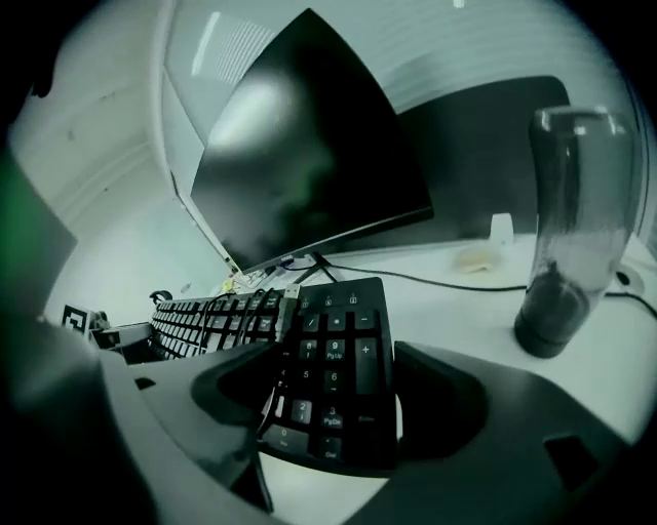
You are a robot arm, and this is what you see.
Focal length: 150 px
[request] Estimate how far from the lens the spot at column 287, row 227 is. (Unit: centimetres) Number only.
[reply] 29.7
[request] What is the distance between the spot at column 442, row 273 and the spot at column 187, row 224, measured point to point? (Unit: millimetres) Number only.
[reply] 3119
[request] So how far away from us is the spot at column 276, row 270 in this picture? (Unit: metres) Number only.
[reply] 0.662
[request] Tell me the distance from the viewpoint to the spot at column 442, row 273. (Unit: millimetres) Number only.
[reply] 224
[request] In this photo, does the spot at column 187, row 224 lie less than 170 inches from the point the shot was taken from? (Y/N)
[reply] Y
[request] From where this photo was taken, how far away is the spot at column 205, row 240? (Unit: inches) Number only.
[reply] 84.4
